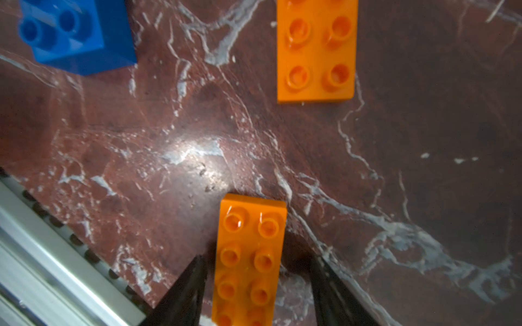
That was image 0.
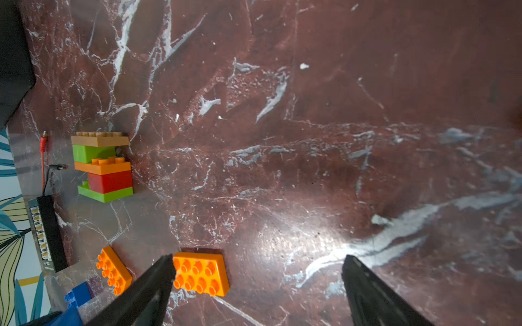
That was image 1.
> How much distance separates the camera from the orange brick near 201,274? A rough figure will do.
7 inches
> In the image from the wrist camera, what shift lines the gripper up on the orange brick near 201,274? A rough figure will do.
2 inches to the left; 3 inches down
